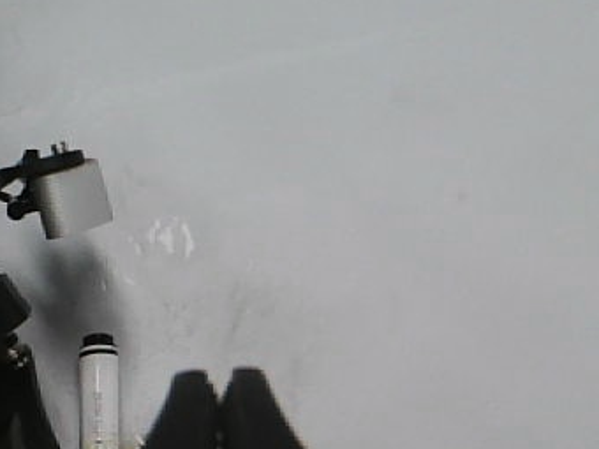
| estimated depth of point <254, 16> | 0.389 meters |
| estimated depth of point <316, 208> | 0.338 meters |
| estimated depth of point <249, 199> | 0.352 meters |
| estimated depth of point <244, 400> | 0.101 meters |
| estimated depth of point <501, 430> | 0.283 meters |
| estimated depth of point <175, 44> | 0.402 meters |
